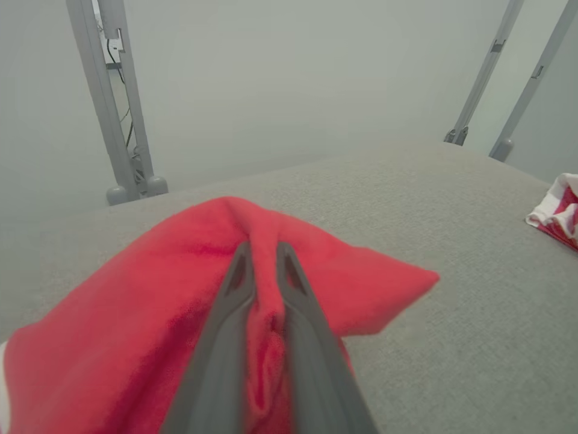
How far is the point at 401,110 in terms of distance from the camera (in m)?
0.88

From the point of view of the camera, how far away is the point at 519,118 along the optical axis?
0.86m

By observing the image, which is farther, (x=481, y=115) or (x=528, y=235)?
(x=481, y=115)

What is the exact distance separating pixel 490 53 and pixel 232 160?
2.735ft

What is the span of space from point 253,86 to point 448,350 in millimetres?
562

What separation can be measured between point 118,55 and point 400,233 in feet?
1.61

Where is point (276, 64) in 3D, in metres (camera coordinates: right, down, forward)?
(-0.025, -0.307, 0.603)

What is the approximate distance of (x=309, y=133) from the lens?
751mm

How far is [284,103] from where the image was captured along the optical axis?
0.67 metres

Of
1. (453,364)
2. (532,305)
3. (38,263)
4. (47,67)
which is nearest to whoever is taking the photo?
(453,364)

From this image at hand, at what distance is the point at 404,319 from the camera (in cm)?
22.8

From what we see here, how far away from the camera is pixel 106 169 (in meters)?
0.53

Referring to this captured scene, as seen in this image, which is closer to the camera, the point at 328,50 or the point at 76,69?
the point at 76,69

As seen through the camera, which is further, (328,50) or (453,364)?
(328,50)

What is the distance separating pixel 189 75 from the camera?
0.53 metres

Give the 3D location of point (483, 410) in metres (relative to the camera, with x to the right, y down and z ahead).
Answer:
(0.124, 0.123, 0.182)

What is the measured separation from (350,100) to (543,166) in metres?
0.57

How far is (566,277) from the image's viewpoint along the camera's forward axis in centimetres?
30.7

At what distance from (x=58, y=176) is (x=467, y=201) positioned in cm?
65.2

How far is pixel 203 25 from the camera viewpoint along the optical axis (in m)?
0.49

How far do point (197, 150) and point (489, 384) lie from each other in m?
0.59

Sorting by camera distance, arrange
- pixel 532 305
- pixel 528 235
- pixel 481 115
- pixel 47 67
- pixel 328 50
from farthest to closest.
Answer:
1. pixel 481 115
2. pixel 328 50
3. pixel 47 67
4. pixel 528 235
5. pixel 532 305

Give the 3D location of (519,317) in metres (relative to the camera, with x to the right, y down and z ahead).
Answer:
(0.195, 0.085, 0.250)
